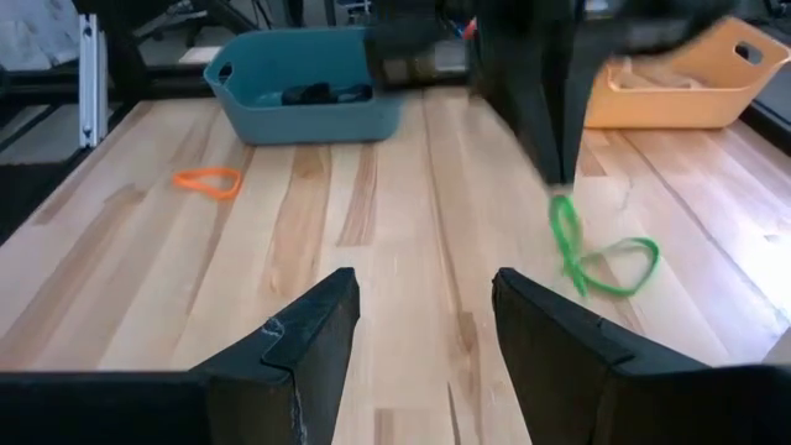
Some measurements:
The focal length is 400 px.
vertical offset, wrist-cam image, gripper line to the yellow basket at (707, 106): 20 mm up.
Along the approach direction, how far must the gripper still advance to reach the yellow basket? 323 mm.
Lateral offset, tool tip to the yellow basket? 307 mm right.
